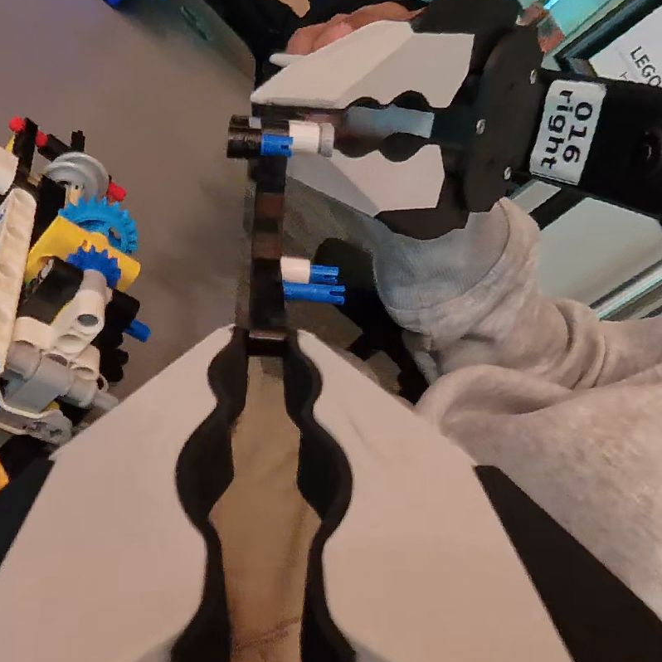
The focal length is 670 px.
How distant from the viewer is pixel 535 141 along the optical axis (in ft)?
1.06

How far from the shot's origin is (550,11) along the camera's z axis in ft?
17.26

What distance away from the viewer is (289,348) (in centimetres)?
12.8

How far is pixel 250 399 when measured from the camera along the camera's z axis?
0.33m

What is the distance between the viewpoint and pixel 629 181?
0.28 m

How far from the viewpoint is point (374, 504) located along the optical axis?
0.09m

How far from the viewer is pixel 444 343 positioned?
428 mm
